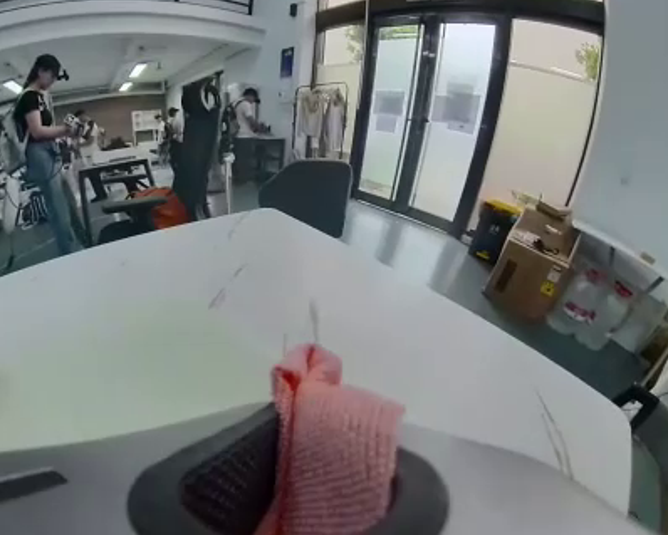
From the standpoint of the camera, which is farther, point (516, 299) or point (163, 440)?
point (516, 299)

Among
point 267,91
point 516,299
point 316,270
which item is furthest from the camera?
point 267,91

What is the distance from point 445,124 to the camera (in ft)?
8.349

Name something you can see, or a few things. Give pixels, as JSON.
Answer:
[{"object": "glass doors", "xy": [432, 111]}, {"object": "knit fabric", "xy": [326, 478]}]

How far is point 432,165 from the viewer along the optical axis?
9.231 ft

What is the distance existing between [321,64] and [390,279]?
4127 millimetres

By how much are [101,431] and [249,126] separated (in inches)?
187.55

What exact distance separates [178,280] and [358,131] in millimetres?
3478

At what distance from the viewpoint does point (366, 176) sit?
11.227ft

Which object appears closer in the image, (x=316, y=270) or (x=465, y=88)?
(x=316, y=270)

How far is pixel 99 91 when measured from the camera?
3.824 m

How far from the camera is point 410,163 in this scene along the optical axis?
295.9 cm

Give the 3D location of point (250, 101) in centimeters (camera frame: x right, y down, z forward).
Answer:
(-134.8, -290.0, 379.2)

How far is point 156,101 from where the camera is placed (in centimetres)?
447.4

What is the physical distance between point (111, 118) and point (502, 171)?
23.680 feet

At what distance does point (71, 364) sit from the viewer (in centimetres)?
14.4

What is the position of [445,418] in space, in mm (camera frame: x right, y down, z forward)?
(93, 119, 181)

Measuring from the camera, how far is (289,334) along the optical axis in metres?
0.236
